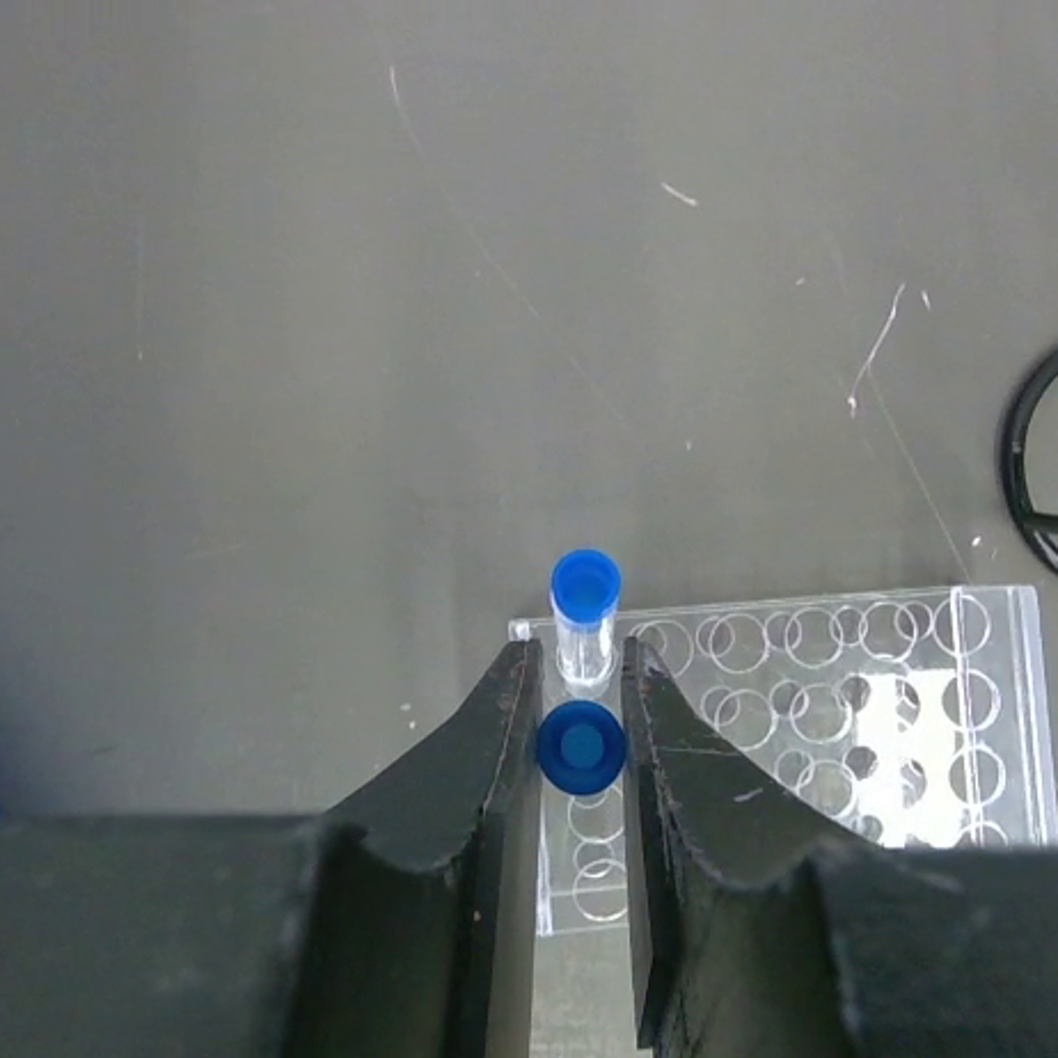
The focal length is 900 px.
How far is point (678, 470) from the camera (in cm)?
25.5
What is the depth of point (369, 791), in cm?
8.7
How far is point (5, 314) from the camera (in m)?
0.24
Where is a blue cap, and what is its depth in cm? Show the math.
Position in the image: (578, 743)
Edges: (580, 701), (580, 795)
Apparent size = 795 - 701 = 94 px
Real size ~ 1.3 cm
Depth = focal length * real size / apparent size = 900 * 1.3 / 94 = 12.4 cm
